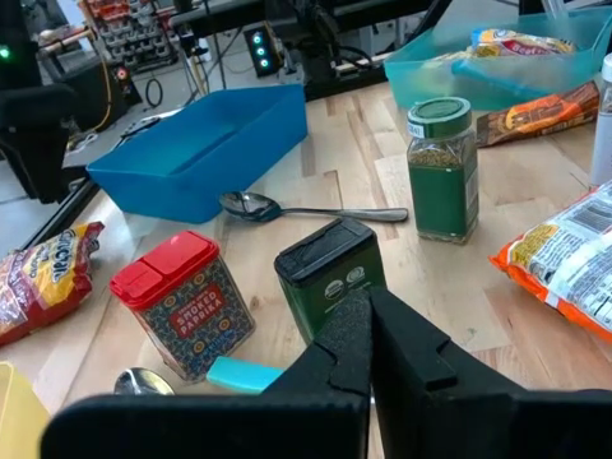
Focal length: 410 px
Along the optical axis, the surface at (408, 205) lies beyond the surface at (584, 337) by 15.6 cm.
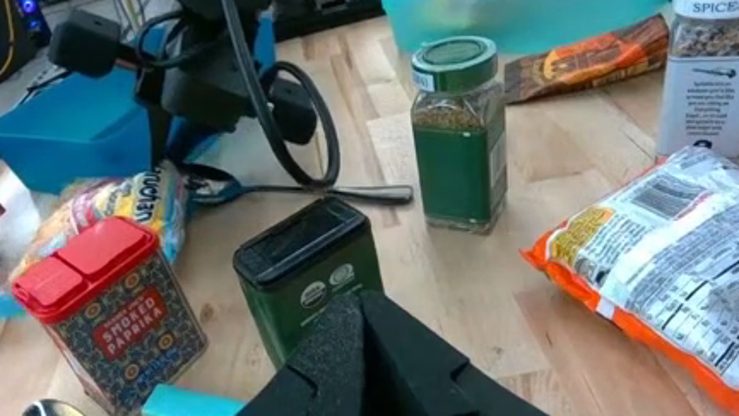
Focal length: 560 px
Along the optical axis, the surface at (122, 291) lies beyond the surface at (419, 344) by 16.6 cm.
